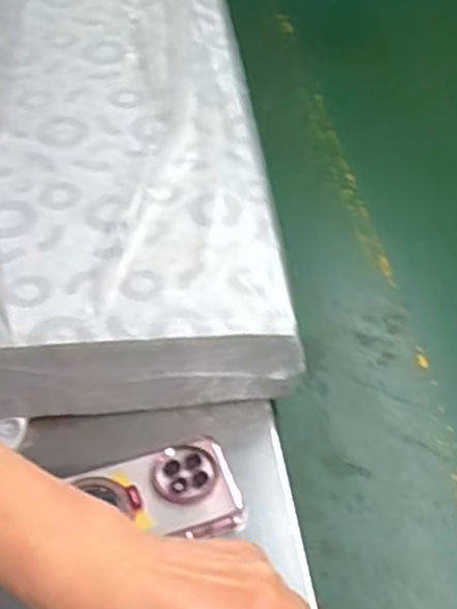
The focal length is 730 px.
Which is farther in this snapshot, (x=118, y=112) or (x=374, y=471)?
(x=118, y=112)

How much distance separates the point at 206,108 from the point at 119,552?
1.849 ft

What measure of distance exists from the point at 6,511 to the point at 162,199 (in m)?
0.43

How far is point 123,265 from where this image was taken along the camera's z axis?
0.62 meters

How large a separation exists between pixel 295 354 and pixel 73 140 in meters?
0.31

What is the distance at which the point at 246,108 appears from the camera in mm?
784

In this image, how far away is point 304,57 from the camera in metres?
1.09

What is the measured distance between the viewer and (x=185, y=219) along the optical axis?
66.9cm

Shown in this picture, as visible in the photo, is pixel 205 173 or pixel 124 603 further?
pixel 205 173

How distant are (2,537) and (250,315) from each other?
33.4 centimetres

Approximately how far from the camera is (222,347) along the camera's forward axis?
0.58 metres

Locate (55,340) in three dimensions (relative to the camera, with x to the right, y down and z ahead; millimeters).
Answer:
(-128, 29, 560)

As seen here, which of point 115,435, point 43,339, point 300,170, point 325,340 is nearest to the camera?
point 43,339

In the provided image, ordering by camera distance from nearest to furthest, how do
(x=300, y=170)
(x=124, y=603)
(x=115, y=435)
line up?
(x=124, y=603) < (x=115, y=435) < (x=300, y=170)

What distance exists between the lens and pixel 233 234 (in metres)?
0.65

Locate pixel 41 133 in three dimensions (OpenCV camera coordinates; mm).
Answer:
(-175, -157, 739)

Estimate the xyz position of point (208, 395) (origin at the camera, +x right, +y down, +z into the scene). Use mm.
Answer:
(-17, 77, 612)

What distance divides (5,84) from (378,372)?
468 mm

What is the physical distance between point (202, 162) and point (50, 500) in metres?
0.48

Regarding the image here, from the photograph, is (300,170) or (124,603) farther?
(300,170)

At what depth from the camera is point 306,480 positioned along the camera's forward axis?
59.7 centimetres

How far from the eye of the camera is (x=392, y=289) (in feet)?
2.46

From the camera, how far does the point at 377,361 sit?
69.0 cm
